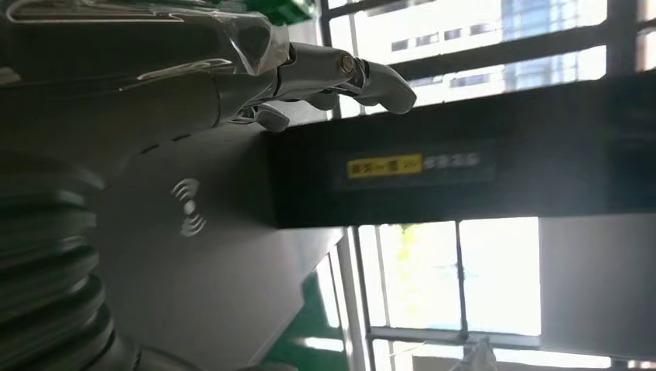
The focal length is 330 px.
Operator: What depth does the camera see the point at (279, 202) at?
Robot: 532 mm
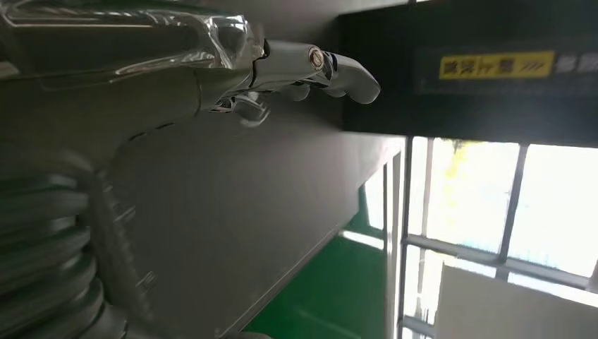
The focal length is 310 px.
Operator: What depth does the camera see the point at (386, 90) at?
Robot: 411 mm
